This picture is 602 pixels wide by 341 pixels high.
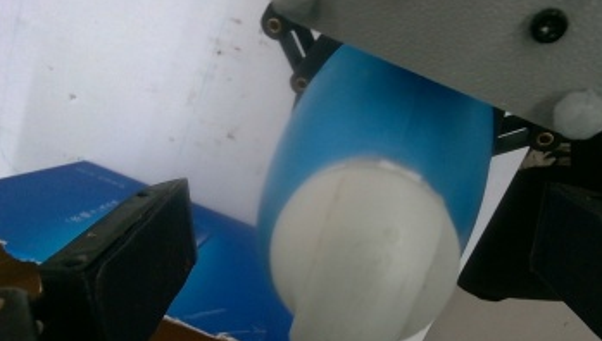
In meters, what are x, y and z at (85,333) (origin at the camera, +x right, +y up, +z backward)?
(-0.042, -0.032, -0.075)

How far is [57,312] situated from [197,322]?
15.8cm

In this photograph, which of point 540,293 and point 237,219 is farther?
point 540,293

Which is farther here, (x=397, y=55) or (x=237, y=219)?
(x=237, y=219)

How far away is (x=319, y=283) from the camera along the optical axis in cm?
5.0

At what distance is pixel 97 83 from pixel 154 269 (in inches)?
12.84

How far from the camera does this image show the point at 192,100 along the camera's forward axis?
356 millimetres

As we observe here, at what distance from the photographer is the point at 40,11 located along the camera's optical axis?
35.5 cm

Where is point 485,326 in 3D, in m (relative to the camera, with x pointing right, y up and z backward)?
(0.538, -0.455, -1.055)

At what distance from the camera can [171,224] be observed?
10.6 centimetres

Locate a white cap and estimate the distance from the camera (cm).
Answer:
(364, 247), 4.8 cm

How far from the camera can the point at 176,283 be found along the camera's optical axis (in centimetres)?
10.9

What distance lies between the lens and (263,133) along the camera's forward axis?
0.354 metres

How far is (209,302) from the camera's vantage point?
0.789 ft

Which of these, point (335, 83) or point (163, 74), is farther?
point (163, 74)

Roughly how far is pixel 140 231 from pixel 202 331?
0.148 m

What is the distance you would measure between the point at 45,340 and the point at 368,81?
0.082m

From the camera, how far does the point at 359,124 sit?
3.10 inches
